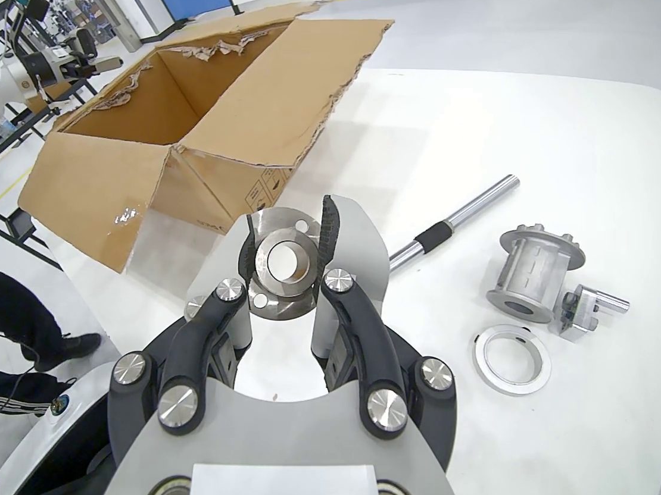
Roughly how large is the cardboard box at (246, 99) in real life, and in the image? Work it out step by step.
Physical span ≈ 36.7 cm
Edges: (68, 241), (347, 20)
Span in the image = √((347 − 68)² + (241 − 20)²) = 356 px
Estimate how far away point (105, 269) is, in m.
0.427
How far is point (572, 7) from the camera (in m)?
1.460
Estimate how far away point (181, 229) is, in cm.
42.8
